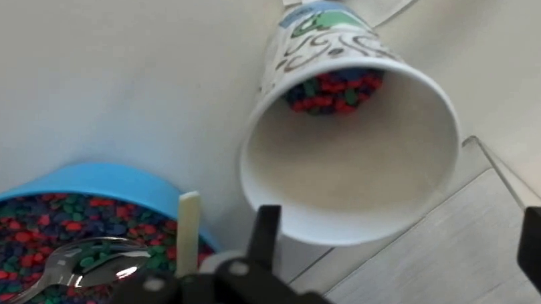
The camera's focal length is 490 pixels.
In terms of distance to the camera, which is greater: point (374, 35) or the cup at pixel (358, 166)? Answer in a sentence. Answer: Depth comparison of point (374, 35) and the cup at pixel (358, 166): the farther is the cup at pixel (358, 166).
Depth order question: does point (164, 101) come after point (520, 175) going away from the camera? Answer: no
What's the camera's distance to point (447, 232)? Answer in a sentence. Answer: The depth at point (447, 232) is 0.357 m.
So how far is point (164, 101) from the cup at pixel (358, 166)? Answer in a sentence. Answer: As the crow flies, point (164, 101) to the cup at pixel (358, 166) is 0.121 m.
Which object lies further away from the lens, point (311, 277) or point (427, 186)? Answer in a sentence. Answer: As for point (311, 277) and point (427, 186), the farther away is point (311, 277).
Quick check: how far is point (520, 175) from point (427, 186)? Answer in a sentence. Answer: In the real scene, point (520, 175) and point (427, 186) are separated by 0.164 m, point to point.
How far is it from point (447, 232) over to point (374, 35)? Answer in a sentence. Answer: Measured point to point, point (447, 232) and point (374, 35) are 0.198 m apart.
What's the camera's distance to point (133, 53)? Answer in a sentence. Answer: Point (133, 53) is at a depth of 0.281 m.
